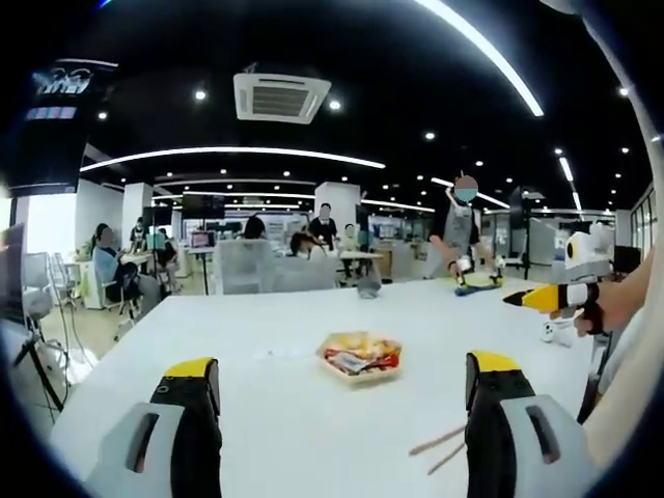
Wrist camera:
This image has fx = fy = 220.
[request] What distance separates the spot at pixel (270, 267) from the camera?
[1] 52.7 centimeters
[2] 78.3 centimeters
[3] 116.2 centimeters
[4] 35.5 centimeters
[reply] 3
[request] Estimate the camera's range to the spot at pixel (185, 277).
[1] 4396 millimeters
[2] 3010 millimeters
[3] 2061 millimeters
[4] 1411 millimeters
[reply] 1
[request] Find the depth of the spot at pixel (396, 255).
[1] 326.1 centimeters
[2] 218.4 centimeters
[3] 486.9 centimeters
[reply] 3
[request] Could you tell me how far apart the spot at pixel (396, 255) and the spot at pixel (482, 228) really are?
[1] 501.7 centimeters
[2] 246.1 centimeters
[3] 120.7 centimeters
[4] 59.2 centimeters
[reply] 2
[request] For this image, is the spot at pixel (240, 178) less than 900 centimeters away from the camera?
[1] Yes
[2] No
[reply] 1
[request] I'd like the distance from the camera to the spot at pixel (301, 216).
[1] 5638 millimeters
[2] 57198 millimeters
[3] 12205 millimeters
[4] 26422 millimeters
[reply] 1
